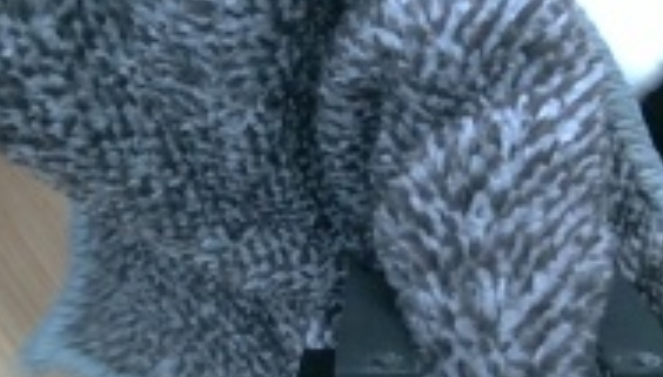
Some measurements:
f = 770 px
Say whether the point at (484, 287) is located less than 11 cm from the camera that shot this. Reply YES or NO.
YES

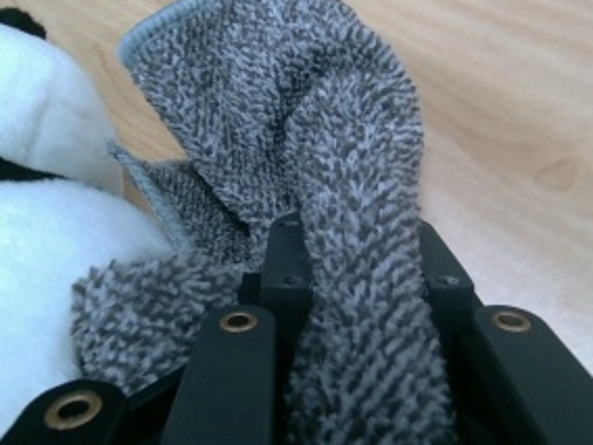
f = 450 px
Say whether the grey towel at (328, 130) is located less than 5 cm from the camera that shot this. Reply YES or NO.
NO

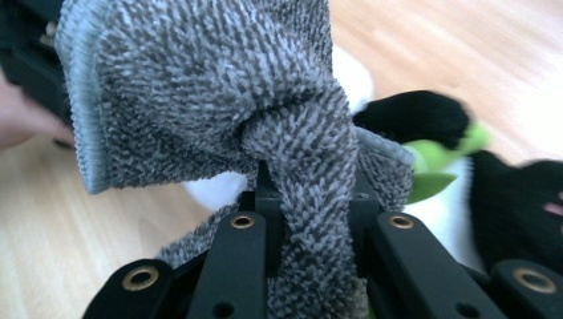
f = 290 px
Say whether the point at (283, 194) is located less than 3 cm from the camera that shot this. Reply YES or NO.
NO

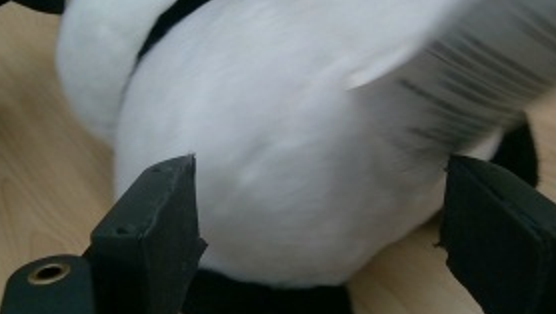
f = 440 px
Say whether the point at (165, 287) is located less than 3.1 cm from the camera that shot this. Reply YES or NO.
NO

